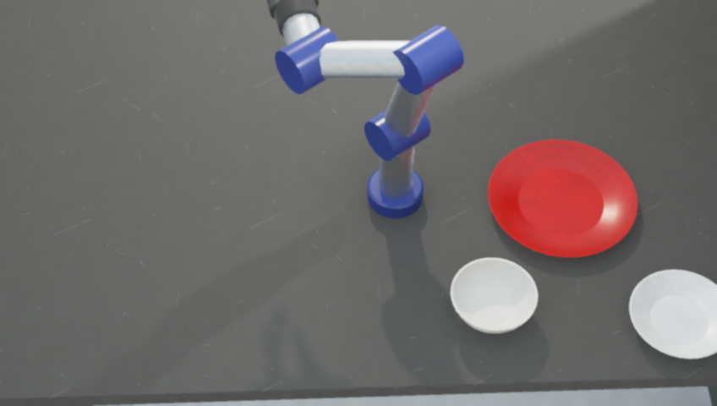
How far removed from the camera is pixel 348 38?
7.553 ft

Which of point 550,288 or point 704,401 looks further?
point 704,401

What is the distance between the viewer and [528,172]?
2.092 meters

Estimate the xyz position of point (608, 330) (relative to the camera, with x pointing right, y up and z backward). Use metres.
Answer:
(0.395, -0.201, -1.904)

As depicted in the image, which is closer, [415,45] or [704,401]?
[415,45]

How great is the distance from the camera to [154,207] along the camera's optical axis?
6.747ft

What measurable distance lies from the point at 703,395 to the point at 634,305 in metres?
0.824

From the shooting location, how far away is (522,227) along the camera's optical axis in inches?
79.30

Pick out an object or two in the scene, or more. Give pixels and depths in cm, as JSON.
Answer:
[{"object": "plate", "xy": [562, 198], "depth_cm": 206.0}]

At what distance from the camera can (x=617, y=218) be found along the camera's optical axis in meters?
2.023

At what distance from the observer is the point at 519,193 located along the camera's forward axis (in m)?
2.067

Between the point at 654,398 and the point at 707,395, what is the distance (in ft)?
0.386

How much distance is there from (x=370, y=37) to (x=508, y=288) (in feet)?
2.040

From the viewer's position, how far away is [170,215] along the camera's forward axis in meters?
2.046

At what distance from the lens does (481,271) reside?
1940 mm

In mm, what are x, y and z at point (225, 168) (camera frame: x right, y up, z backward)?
(-233, 60, -2108)

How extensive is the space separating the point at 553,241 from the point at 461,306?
208mm

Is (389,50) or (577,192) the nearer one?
(389,50)
